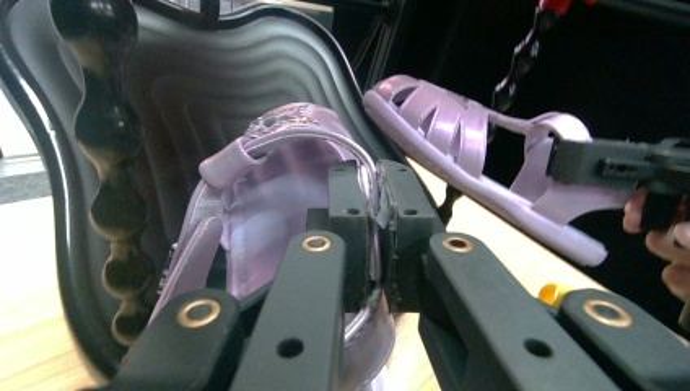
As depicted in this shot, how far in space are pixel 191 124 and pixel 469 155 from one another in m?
0.189

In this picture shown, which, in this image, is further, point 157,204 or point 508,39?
point 508,39

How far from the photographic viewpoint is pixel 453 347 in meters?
0.069

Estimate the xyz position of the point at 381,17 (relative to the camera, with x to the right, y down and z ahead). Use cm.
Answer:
(15.9, -77.2, 152.2)

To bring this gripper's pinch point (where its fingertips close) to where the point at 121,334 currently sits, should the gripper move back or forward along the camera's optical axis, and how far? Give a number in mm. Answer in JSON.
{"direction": "forward", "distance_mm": 30}

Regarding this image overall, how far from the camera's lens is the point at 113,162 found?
0.316 ft

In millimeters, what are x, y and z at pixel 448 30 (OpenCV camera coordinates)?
(406, -649, 1379)

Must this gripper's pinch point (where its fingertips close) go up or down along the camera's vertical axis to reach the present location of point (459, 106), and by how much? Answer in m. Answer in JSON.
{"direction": "up", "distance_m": 0.046}

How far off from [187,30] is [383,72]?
52.05 inches

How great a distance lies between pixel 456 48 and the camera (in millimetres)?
1383

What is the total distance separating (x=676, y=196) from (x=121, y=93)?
0.265m

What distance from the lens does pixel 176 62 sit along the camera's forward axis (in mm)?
269

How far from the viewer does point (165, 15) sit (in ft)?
0.909

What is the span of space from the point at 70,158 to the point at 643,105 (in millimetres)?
1241

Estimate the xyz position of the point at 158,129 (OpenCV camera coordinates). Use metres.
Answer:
(-0.125, -0.044, 0.235)

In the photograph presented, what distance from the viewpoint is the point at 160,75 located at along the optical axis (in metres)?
0.255

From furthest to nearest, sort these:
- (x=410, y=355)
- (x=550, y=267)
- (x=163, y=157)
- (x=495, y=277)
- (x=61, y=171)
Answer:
(x=550, y=267) → (x=410, y=355) → (x=163, y=157) → (x=61, y=171) → (x=495, y=277)

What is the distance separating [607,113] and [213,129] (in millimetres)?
1159

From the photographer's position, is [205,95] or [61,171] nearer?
[61,171]

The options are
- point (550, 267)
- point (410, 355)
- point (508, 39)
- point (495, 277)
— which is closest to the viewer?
point (495, 277)

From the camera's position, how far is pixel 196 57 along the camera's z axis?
28.1cm

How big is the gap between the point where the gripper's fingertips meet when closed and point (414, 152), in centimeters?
10.6

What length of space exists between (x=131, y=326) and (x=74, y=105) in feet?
0.498

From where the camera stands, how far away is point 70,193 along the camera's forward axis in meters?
0.186

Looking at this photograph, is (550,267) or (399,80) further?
(550,267)

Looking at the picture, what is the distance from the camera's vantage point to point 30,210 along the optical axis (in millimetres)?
356

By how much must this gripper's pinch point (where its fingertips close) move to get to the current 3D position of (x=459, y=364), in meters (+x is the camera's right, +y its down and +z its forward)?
(0.017, 0.036, -0.042)
